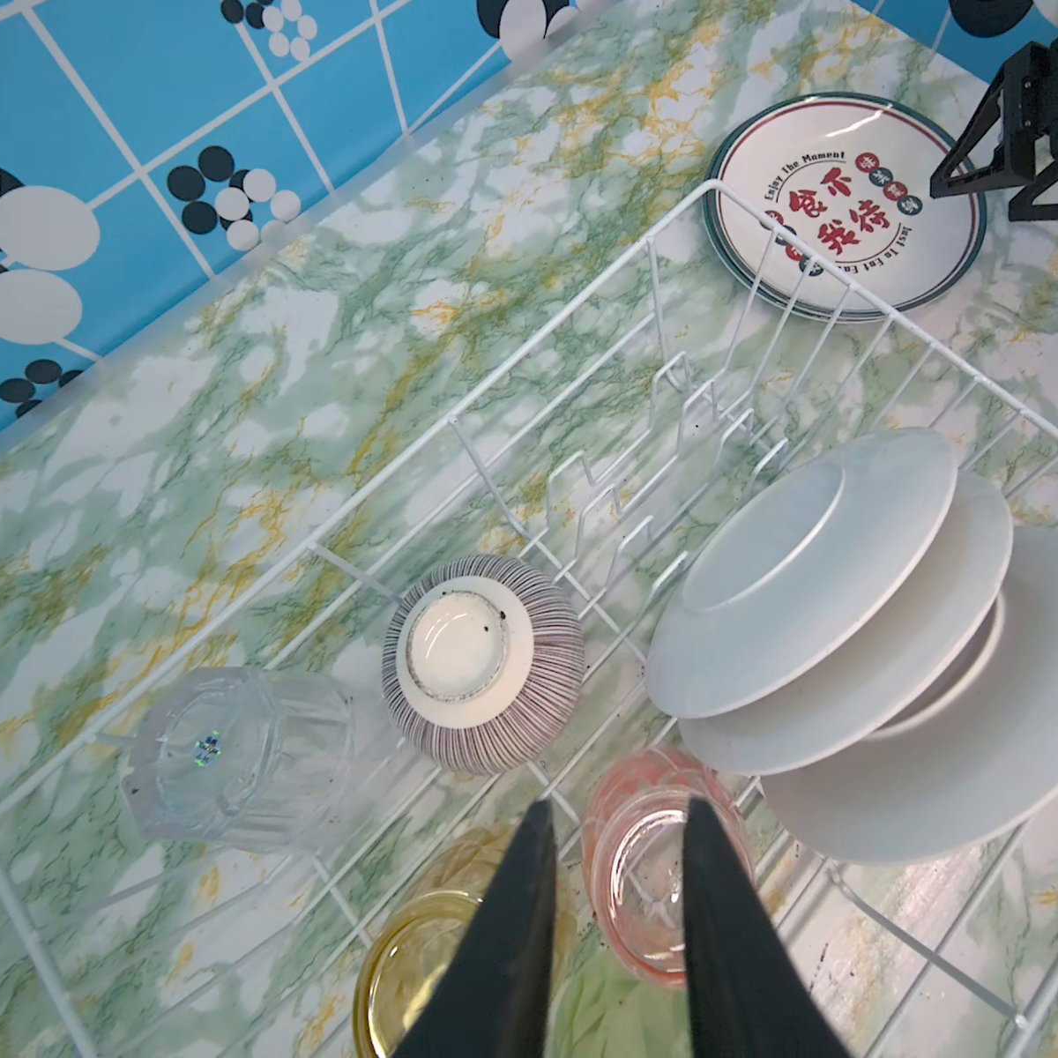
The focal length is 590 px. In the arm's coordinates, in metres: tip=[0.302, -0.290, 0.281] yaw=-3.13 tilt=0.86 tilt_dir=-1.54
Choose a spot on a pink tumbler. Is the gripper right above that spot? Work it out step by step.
Pink tumbler: pixel (633, 870)
Going straight down, the gripper lands at: (619, 785)
Error right in the image ≈ 0.005 m
Error up in the image ≈ -0.026 m
Image right, in the arm's axes = (cos(yaw), sin(yaw)) = (cos(-3.13), sin(-3.13)) = (-1.000, -0.012)
Image up, in the arm's axes = (-sin(yaw), cos(yaw)) = (0.012, -1.000)
Move = error right × image right + error up × image up = 0.005 × (-1.000, -0.012) + (-0.026) × (0.012, -1.000) = (-0.005, 0.026) m
New position = tip + move = (0.302, -0.290) + (-0.005, 0.026) = (0.297, -0.264) m
Distance to move = √((-0.005)² + 0.026²) = 0.026 m
Lined up (within 0.02 m)? 0.026 ≥ 0.02, so no
